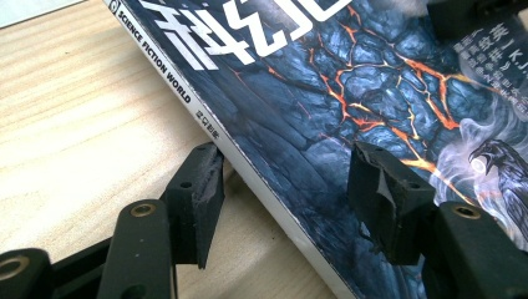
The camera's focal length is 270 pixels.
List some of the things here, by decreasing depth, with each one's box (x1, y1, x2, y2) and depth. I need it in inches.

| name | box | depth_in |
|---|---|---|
| dark blue magazine | [105, 0, 528, 298] | 4.8 |
| black plastic part | [347, 142, 435, 264] | 3.0 |
| black plastic part | [161, 143, 224, 269] | 2.9 |
| black plastic part | [435, 202, 528, 299] | 2.2 |
| black plastic part | [97, 199, 176, 299] | 2.2 |

